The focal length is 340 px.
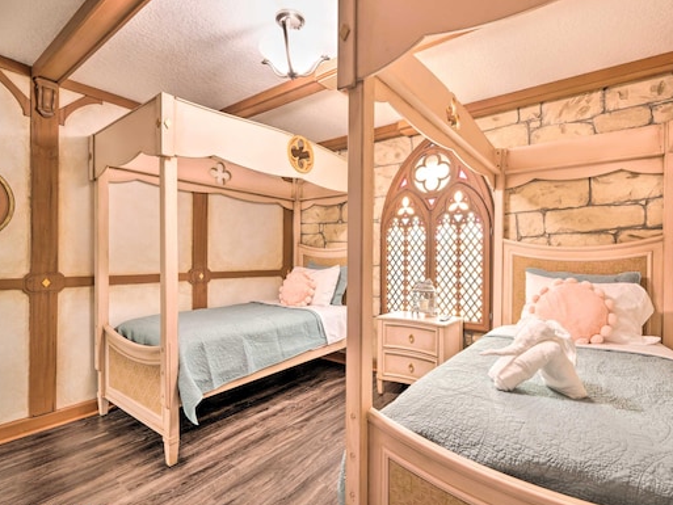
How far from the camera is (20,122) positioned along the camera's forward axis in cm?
246

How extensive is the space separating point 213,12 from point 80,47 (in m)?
0.92

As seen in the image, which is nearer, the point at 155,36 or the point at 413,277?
the point at 155,36

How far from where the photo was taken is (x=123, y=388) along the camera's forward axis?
2.43 metres

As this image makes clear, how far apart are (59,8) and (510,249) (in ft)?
10.6

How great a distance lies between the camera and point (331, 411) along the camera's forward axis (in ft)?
8.51

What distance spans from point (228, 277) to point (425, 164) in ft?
7.59

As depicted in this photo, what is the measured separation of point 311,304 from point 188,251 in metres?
1.32

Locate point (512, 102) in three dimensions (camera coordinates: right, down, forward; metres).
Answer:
(1.41, -1.19, 2.69)

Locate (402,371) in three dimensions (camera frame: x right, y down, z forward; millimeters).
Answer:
(536, 965, 2722)

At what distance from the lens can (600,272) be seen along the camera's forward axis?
223cm

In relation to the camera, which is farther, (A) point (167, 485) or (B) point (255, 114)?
(B) point (255, 114)

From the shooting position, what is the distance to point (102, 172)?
8.61 feet

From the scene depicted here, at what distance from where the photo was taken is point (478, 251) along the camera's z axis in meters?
2.84

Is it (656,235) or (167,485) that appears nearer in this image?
(167,485)

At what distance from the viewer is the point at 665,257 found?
2034 millimetres

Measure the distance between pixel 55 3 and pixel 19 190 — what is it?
4.14 ft

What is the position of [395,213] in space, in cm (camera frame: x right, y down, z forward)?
(59, -38, 332)

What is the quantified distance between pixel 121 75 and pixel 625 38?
3402mm

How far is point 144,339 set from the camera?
7.76ft

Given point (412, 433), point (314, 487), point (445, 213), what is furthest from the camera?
point (445, 213)

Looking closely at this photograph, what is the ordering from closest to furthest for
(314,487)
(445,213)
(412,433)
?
(412,433) → (314,487) → (445,213)

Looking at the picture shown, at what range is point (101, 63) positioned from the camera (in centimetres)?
248
